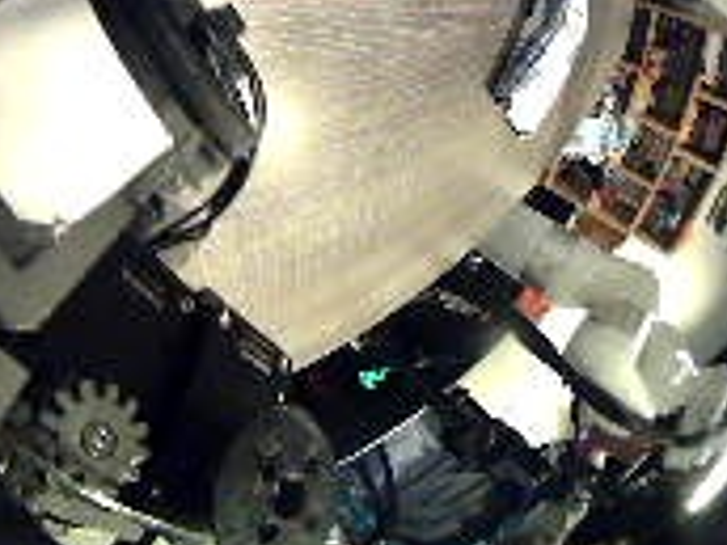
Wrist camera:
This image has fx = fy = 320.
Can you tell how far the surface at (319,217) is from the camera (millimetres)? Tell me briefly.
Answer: About 128 mm from the camera.
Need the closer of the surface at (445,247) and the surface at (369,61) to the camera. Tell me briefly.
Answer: The surface at (369,61) is nearer.
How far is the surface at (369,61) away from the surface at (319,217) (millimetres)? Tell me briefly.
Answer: Roughly 64 mm in a straight line.
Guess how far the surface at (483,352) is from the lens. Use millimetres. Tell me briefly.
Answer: 489 mm.
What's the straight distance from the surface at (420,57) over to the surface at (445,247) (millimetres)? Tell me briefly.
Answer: Best guess: 173 mm.
